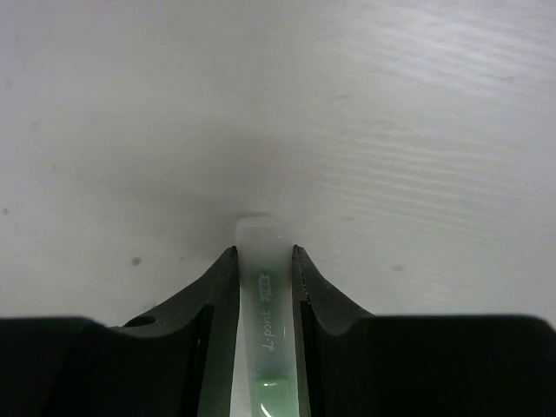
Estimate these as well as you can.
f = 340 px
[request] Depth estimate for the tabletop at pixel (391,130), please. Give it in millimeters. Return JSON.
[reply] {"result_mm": 145}
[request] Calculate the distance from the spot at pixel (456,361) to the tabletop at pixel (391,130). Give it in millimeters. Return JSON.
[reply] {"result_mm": 128}
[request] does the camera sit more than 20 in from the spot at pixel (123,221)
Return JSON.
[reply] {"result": false}
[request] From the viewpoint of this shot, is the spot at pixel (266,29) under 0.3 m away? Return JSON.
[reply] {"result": true}
